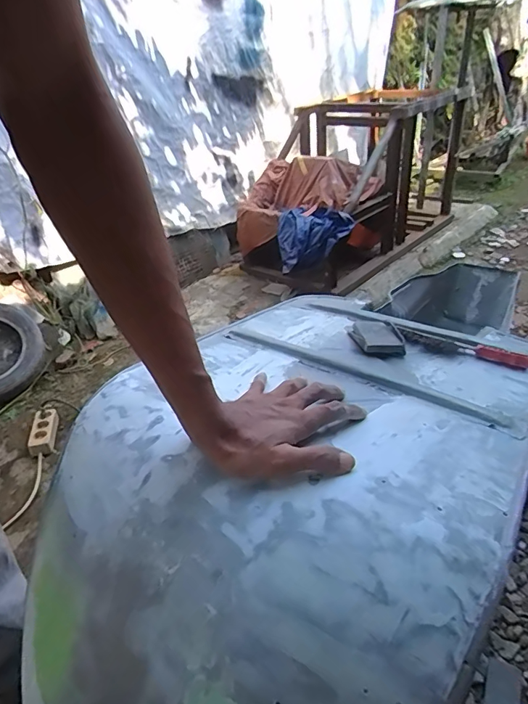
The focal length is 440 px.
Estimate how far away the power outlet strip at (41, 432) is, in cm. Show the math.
Opposite edges: (46, 408), (37, 456)
Actual span ≈ 14.2 cm
Span in pixels = sqrt((46 - 37)^2 + (456 - 408)^2) = 49 px
Depth = focal length * actual span / span in pixels = 440 * 14.2 / 49 = 127.5 cm
